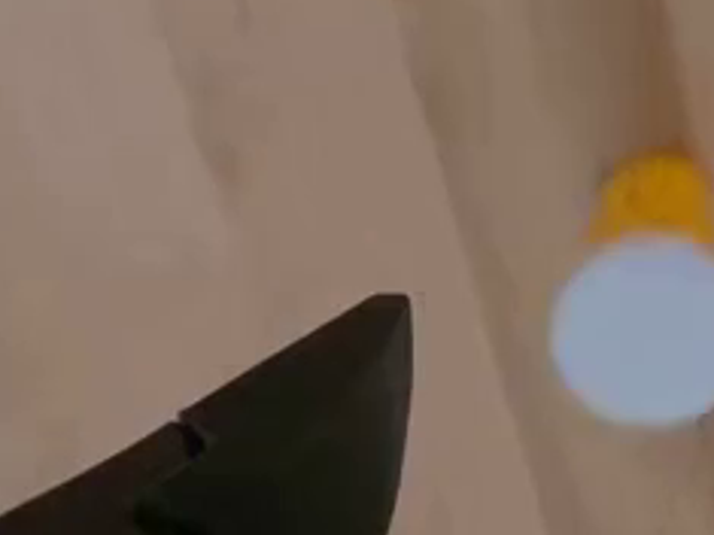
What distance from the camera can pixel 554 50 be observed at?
17.4 cm

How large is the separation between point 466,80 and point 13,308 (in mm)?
110

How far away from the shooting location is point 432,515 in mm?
215

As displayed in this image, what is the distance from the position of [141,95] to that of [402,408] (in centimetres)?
11.9

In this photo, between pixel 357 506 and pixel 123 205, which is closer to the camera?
pixel 357 506

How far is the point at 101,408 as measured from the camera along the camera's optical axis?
0.756 ft

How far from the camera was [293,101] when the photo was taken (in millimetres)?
192

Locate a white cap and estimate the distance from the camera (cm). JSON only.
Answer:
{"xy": [654, 332], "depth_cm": 12.5}

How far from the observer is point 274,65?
7.52 inches

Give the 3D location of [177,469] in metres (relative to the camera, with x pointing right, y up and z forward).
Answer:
(-0.011, -0.013, 0.071)

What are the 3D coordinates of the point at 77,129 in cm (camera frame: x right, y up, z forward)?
(-5.3, 2.8, 20.8)

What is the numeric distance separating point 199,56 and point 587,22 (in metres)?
0.074

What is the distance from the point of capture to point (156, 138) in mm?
203

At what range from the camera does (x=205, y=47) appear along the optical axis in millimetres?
194

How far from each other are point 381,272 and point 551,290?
0.111ft

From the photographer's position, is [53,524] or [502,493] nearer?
[53,524]

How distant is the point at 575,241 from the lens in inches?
7.30

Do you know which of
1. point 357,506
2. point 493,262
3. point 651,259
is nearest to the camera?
point 357,506
